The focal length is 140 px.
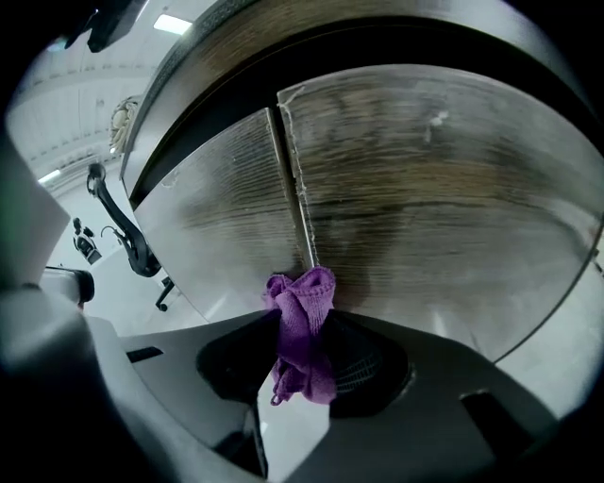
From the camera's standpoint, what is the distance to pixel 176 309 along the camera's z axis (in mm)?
801

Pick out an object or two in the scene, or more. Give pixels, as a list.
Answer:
- grey wood-grain cabinet doors (425, 190)
- bunched purple knitted cloth (307, 359)

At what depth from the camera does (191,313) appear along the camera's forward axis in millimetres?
757

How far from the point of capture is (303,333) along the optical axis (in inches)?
3.30
